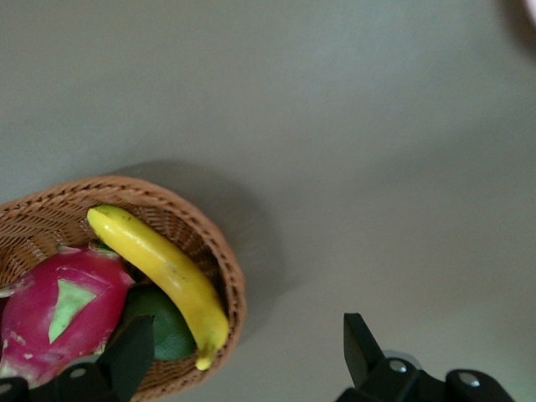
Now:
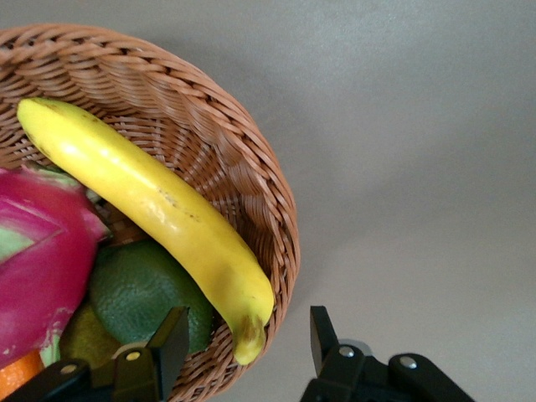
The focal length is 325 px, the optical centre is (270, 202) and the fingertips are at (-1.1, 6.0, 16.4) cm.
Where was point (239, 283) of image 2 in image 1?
[206, 322]
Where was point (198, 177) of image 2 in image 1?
[191, 246]
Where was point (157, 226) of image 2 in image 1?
[164, 283]
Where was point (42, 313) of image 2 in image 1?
[98, 333]
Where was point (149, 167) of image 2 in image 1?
[160, 247]
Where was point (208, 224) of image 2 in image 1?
[193, 284]
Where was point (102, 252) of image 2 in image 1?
[130, 294]
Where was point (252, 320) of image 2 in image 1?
[209, 346]
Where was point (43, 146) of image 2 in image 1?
[100, 235]
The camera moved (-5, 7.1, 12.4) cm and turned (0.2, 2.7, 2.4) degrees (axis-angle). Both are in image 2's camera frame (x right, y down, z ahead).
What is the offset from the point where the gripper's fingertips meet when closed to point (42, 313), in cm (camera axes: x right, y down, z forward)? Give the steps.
In image 1: (98, 333)
Lens distortion: small
With the camera's turn undone = (98, 333) rotated by (-0.2, -2.7, -2.4) degrees = (84, 345)
Shift in x = 84 - 42 = 42 px
Pixels from centre = 84 - 270 = -186 px
Depth = (focal length * move right - pixels from centre * move ahead) / shift = (325 * (-5) - (-186) * 12.4) / 42 = (-1625 - (-2306.4)) / 42 = 681.4 / 42 = 16.2 cm
Right of the camera = (x - centre x) * depth / focal length = (42 - 270) * 16.2 / 325 = -11.4 cm
Down from the camera = (y - centre y) * depth / focal length = (313 - 202) * 16.2 / 325 = 5.5 cm
Offset = (right, down, depth) - fingertips = (-11.4, 5.5, 16.2) - (-1.1, 6.0, 16.4) = (-10.3, -0.5, -0.2) cm
Between the fingers? no
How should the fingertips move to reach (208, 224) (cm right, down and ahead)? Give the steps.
In image 1: (193, 284)
Lens distortion: small
With the camera's turn undone = (193, 284) rotated by (-0.2, -2.7, -2.4) degrees = (180, 290)
Shift in y = 290 - 224 = 66 px
Pixels from centre = 290 - 202 = 88 px
Depth = (focal length * move down - pixels from centre * move ahead) / shift = (325 * 7.1 - 88 * 12.4) / 66 = (2307.5 - 1091.2) / 66 = 1216.3 / 66 = 18.4 cm
Right of the camera = (x - centre x) * depth / focal length = (208 - 270) * 18.4 / 325 = -3.5 cm
Down from the camera = (y - centre y) * depth / focal length = (224 - 202) * 18.4 / 325 = 1.2 cm
Offset = (right, down, depth) - fingertips = (-3.5, 1.2, 18.4) - (-1.1, 6.0, 16.4) = (-2.4, -4.8, 2.0) cm
Between the fingers? no
